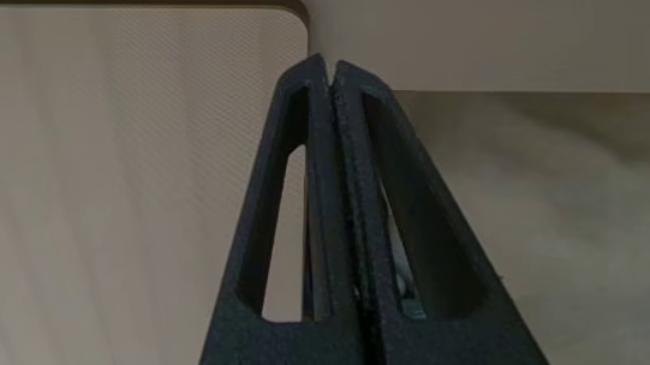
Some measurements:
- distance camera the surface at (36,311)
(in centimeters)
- around 60.6 centimeters
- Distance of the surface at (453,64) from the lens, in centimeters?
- around 45.1 centimeters
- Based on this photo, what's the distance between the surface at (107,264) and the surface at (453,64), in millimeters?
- around 285 millimeters
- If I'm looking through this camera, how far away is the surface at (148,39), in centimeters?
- around 41.2 centimeters
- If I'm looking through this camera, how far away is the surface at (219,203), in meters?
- around 0.514 meters
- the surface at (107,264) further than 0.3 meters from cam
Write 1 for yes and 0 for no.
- 1
